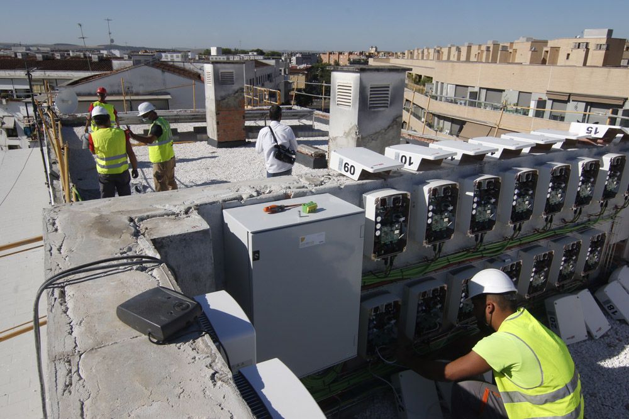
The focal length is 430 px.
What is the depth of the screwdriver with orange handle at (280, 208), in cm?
351.6
